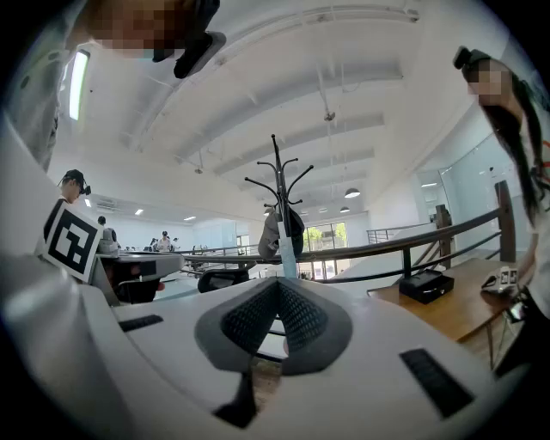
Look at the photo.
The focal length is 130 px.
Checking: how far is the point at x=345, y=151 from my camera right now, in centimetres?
371.2 cm
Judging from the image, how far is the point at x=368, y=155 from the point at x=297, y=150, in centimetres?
252.3 cm
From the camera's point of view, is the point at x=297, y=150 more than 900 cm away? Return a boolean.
false
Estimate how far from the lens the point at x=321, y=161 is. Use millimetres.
4192 mm
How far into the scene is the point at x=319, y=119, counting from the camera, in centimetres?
266.7 cm
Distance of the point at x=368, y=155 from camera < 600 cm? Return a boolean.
true
